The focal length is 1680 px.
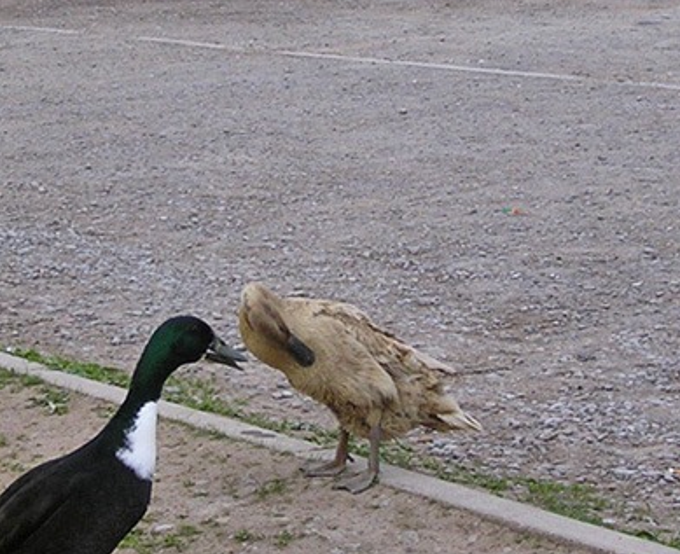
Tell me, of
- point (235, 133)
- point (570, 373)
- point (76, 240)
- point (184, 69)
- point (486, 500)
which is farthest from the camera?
point (184, 69)

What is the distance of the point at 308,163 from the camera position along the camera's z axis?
9065mm

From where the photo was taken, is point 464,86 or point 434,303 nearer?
point 434,303

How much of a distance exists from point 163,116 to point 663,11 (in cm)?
540

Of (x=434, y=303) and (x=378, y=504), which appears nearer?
(x=378, y=504)

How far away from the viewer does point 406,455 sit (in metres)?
5.29

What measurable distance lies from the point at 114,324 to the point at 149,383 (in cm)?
258

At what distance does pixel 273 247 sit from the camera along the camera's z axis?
294 inches

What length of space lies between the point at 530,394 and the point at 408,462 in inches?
26.6

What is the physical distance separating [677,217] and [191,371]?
9.04ft

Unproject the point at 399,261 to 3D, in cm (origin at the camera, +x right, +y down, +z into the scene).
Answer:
(26, -7, 724)

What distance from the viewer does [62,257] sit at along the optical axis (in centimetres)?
746

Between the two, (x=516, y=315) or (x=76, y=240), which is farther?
(x=76, y=240)

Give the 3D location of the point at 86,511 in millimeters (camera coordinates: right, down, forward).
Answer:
(-573, 529, 3819)

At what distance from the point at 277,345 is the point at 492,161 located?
4388mm

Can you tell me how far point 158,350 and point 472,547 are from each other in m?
1.09

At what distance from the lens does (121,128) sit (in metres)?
10.1

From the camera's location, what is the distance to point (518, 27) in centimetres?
1361

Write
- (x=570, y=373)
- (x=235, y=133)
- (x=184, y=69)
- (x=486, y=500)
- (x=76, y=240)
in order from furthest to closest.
1. (x=184, y=69)
2. (x=235, y=133)
3. (x=76, y=240)
4. (x=570, y=373)
5. (x=486, y=500)

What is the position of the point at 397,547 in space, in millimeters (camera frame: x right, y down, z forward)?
(154, 727, 4561)

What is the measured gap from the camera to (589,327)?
250 inches

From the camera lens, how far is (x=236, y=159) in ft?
30.1

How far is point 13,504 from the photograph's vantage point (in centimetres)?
387
